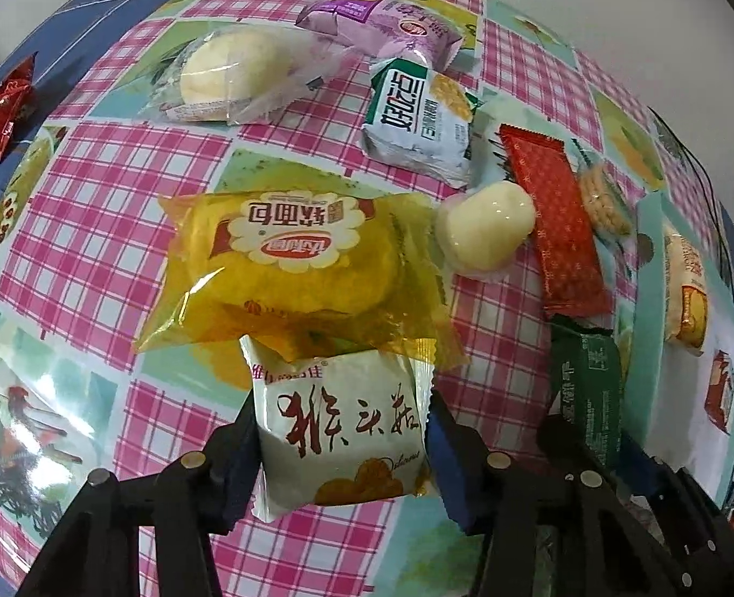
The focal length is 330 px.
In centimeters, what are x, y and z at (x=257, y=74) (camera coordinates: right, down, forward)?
(-4.6, -10.0, 11.7)

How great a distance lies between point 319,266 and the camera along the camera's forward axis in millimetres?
92

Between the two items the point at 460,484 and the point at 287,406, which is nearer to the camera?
the point at 460,484

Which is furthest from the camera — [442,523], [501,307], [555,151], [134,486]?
[555,151]

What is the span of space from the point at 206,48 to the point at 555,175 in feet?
0.671

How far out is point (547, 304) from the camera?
15.1 cm

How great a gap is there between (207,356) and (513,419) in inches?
5.52

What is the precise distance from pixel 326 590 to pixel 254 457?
81 millimetres

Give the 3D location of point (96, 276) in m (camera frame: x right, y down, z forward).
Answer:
(-0.126, -0.012, 0.116)

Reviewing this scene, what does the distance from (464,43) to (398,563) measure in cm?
33.9

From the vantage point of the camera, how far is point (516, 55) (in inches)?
8.34

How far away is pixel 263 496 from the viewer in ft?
0.300

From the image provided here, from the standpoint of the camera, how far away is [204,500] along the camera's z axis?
61 millimetres

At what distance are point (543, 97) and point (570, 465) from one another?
0.841ft

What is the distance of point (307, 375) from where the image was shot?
0.099m

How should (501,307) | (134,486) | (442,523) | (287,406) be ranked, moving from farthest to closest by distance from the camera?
(501,307), (442,523), (287,406), (134,486)

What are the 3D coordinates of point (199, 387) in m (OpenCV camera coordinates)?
(-0.066, 0.035, 0.116)

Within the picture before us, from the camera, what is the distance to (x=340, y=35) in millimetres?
163

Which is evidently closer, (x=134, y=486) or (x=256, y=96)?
(x=134, y=486)

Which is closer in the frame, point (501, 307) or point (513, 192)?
point (513, 192)

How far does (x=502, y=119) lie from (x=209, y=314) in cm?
20.9

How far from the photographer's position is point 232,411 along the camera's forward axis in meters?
0.117

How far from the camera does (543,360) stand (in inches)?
5.94
